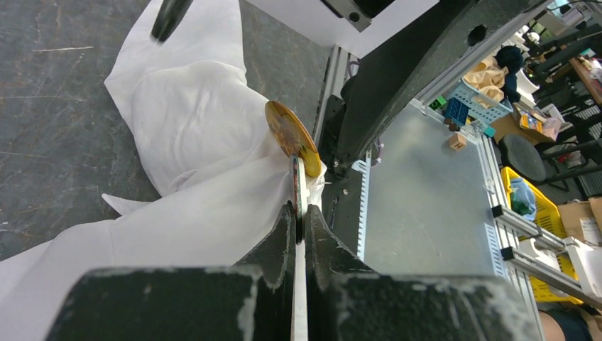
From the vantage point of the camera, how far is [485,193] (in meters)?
0.79

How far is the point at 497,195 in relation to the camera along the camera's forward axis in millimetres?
812

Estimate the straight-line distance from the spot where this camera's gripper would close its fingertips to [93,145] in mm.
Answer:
355

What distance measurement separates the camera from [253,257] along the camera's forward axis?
0.275 ft

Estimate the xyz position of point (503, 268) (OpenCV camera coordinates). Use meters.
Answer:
(0.433, 0.213, 0.666)

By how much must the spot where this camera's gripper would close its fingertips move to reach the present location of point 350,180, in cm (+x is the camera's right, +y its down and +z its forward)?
(8.4, -0.3, 42.2)

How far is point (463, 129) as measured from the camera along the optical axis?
90.5cm

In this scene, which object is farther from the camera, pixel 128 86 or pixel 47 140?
pixel 128 86

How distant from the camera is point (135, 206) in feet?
1.19

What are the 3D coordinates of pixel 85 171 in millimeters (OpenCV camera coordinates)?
(-263, 0, 362)

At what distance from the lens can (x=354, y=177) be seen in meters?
0.58

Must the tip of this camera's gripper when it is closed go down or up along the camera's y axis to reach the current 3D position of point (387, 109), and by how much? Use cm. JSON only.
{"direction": "up", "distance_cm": 4.6}

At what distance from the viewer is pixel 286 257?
0.08 m

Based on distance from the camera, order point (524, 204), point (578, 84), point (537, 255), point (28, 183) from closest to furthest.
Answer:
point (28, 183)
point (537, 255)
point (524, 204)
point (578, 84)

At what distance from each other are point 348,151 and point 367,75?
0.05 meters

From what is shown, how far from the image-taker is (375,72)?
6.17 inches

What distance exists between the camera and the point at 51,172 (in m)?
0.34

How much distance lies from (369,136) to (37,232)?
0.36 metres

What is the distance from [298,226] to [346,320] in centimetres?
8.6

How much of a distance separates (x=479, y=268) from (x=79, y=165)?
711 mm

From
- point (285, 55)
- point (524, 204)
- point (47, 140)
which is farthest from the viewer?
point (524, 204)

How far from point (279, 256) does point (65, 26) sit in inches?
21.67

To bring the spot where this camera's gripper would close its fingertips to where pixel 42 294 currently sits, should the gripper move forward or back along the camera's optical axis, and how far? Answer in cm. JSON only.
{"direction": "forward", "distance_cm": 12.4}

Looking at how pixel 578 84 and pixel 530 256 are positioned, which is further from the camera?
pixel 578 84

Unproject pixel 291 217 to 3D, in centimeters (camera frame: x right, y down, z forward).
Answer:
(-0.6, 1.8, 12.0)

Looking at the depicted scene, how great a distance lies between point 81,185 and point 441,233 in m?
0.61

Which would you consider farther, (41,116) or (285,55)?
(285,55)
